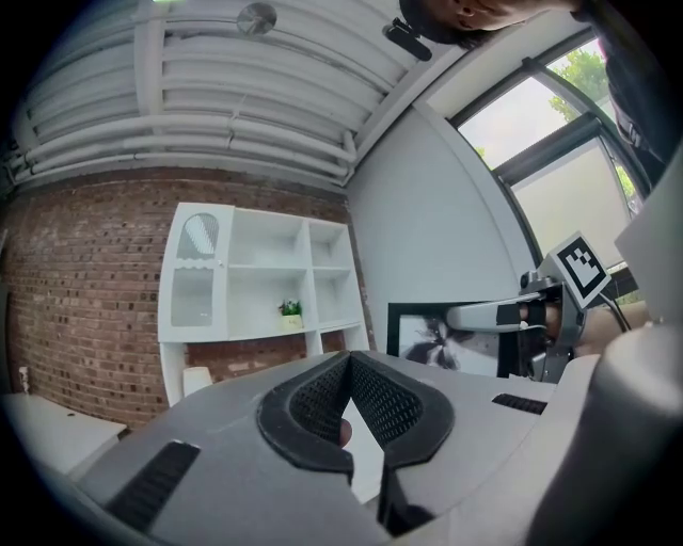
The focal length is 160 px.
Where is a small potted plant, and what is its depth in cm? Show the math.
Location: (290, 309)
Opposite edges: (289, 299), (291, 329)
Size in pixels = √((291 - 289)² + (329 - 299)²) = 30 px
True size ≈ 16.8 cm
Distance from the camera = focal length · true size / size in pixels = 160 · 16.8 / 30 = 89.6 cm
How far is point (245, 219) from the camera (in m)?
0.810
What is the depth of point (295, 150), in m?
1.119
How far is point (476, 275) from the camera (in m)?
0.693
